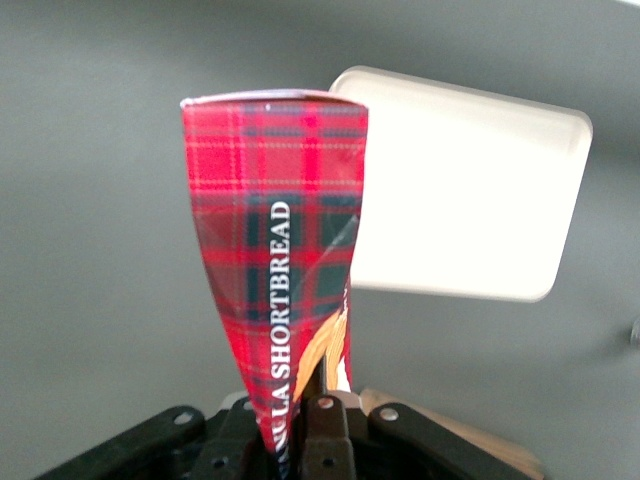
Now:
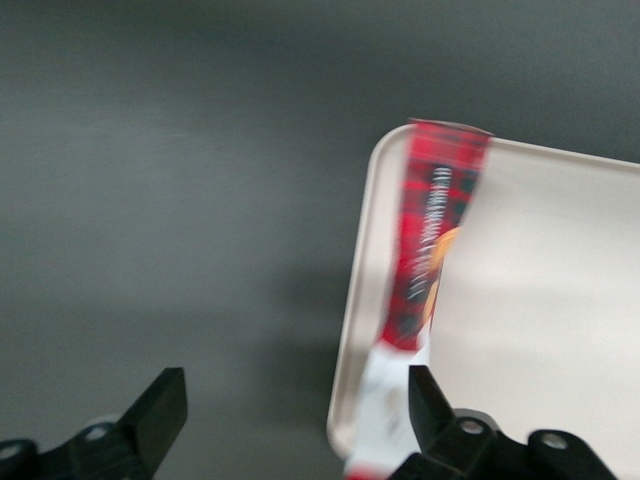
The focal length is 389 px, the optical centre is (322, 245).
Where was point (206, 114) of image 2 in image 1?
[227, 61]
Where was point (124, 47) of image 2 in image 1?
[173, 15]
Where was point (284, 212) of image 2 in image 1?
hidden
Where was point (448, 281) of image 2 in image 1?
[376, 170]
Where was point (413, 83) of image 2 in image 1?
[355, 44]
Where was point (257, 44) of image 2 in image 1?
[258, 16]
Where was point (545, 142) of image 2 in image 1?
[434, 83]
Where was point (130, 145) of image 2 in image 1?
[179, 81]
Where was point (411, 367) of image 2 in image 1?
on the gripper
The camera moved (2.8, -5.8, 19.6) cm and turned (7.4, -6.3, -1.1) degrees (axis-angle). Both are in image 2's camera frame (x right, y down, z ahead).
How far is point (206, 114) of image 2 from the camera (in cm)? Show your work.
Same point in image 1: (227, 61)
Lens distortion: small
Without the rotation = (227, 61) rotated by (-7.4, 6.3, 1.1) degrees = (278, 121)
Shift in x = 278 - 206 = 72 px
Pixels from centre = 278 - 322 = -44 px
Depth = (focal length * move right - pixels from centre * move ahead) / shift = (389 * 2.8 - (-44) * 19.6) / 72 = (1089.2 - (-862.4)) / 72 = 1951.6 / 72 = 27.1 cm
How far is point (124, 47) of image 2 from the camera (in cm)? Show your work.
Same point in image 1: (173, 15)
Lens distortion: small
Without the rotation = (173, 15) rotated by (-7.4, 6.3, 1.1) degrees = (231, 82)
Shift in x = 231 - 124 = 107 px
Pixels from centre = 231 - 322 = -91 px
Depth = (focal length * move right - pixels from centre * move ahead) / shift = (389 * 2.8 - (-91) * 19.6) / 107 = (1089.2 - (-1783.6)) / 107 = 2872.8 / 107 = 26.8 cm
